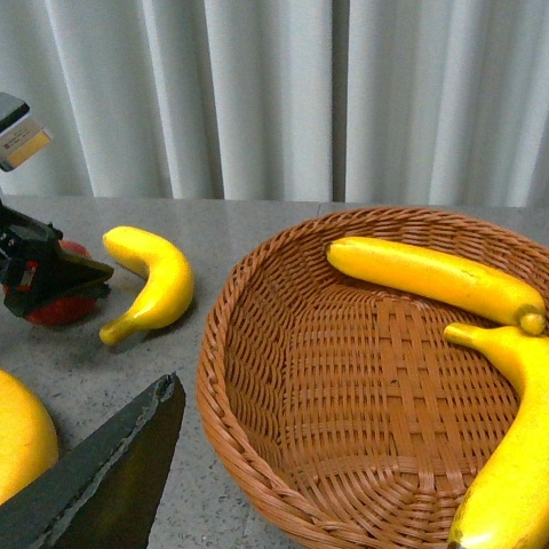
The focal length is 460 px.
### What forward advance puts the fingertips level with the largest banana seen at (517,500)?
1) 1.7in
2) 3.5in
1)

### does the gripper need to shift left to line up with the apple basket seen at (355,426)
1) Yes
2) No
2)

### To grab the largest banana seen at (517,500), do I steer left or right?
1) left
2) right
2)

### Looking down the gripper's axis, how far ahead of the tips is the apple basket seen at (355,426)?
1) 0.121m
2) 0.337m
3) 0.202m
1)

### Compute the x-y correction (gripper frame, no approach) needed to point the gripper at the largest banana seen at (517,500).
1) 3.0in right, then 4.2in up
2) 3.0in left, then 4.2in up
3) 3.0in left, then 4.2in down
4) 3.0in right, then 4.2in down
4)

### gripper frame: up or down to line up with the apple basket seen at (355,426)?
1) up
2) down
2)

